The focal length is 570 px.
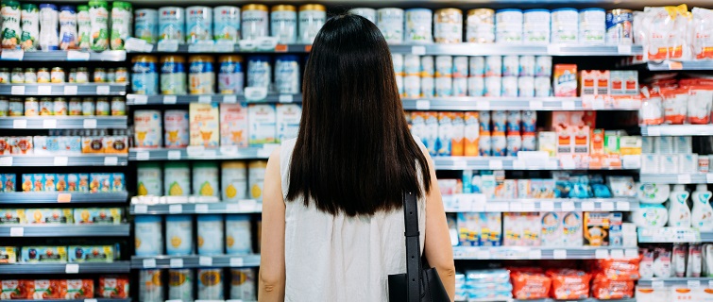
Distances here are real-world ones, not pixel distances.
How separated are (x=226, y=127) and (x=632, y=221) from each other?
262 centimetres

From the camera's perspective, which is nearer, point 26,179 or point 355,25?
point 355,25

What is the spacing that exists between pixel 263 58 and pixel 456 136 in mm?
1281

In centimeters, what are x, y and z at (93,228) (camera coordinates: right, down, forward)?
(-158, 47, 343)

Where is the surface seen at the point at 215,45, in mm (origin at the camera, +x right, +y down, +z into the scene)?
(-833, -623, 3381)

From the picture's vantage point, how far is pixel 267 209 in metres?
1.57

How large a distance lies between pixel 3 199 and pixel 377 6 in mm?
2561

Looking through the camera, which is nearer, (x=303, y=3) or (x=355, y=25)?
(x=355, y=25)

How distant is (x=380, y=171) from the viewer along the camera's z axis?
4.75 feet

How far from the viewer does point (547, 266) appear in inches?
152

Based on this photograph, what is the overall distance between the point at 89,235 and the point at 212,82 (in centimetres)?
117

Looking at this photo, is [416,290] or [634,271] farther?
[634,271]

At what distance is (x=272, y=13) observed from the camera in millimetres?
3467

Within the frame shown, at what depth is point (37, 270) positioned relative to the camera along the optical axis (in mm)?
3439

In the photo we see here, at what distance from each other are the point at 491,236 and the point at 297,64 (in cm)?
161

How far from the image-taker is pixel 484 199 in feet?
11.4

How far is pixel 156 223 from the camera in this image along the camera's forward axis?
3484mm

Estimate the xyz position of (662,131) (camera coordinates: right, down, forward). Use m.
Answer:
(1.85, -0.12, 3.45)

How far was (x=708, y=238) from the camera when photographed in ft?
11.5

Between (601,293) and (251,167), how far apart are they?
2.29m

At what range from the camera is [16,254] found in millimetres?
3488
